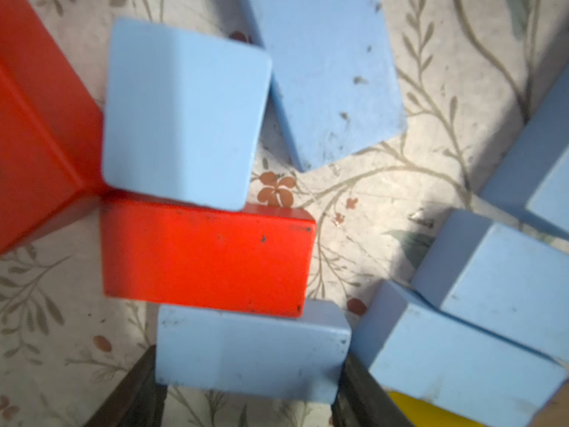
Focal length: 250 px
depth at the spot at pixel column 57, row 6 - 6.1 centimeters
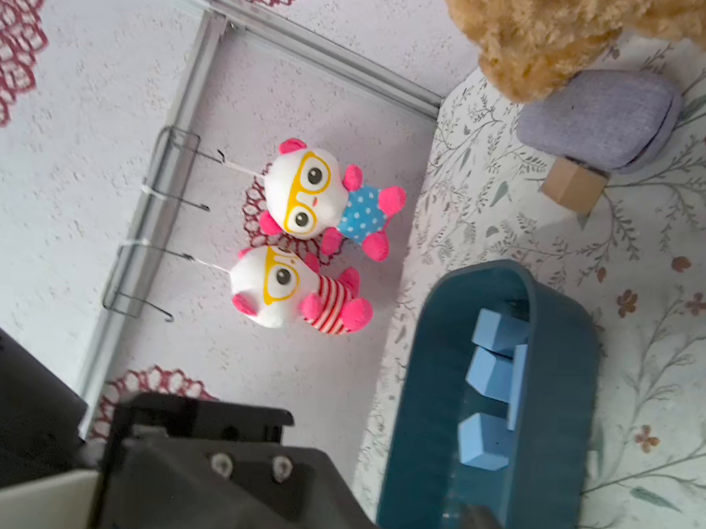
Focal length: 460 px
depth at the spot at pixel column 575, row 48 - 32.9 centimeters
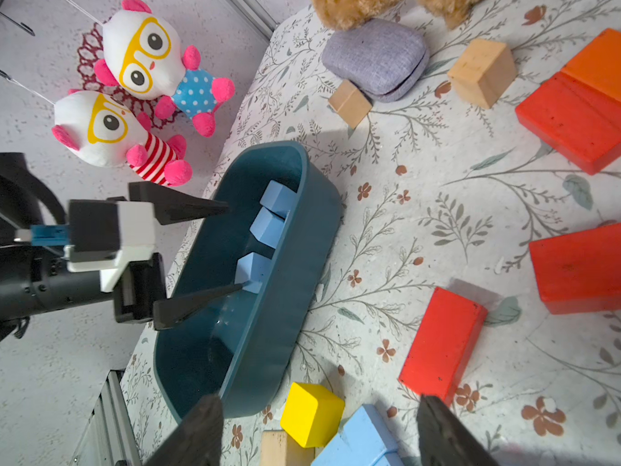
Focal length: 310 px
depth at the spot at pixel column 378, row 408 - 20.5 centimeters
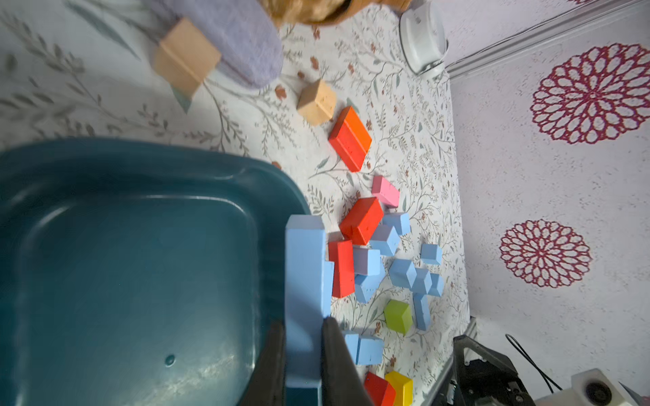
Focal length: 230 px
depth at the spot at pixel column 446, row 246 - 53.1 centimeters
